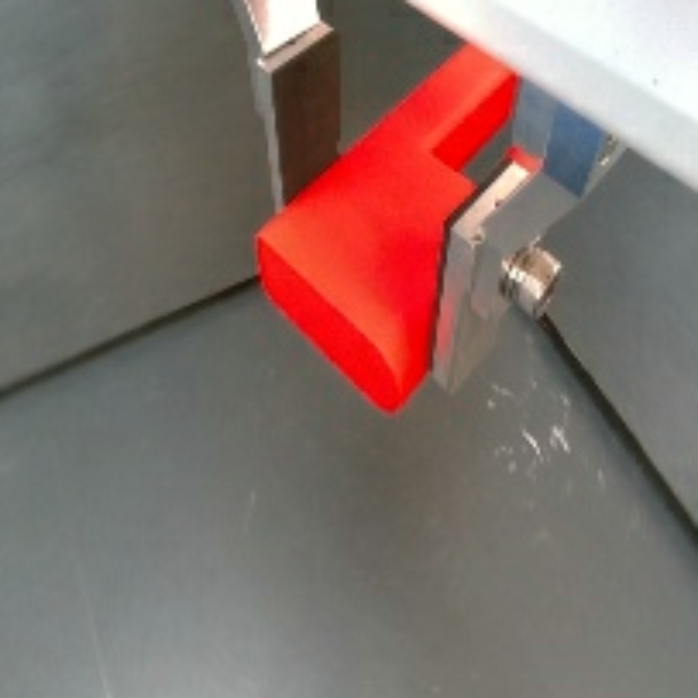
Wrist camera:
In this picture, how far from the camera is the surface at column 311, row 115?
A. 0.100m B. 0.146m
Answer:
B. 0.146m
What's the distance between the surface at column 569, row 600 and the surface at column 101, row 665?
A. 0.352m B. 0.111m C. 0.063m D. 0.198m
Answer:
D. 0.198m
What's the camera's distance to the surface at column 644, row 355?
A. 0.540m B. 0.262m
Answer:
B. 0.262m
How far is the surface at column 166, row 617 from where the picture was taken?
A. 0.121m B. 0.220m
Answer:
B. 0.220m
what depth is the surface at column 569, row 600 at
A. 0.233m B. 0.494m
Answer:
A. 0.233m
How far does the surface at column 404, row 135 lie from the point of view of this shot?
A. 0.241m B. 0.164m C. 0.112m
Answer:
B. 0.164m
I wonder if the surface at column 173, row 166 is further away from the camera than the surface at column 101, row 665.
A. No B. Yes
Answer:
B. Yes
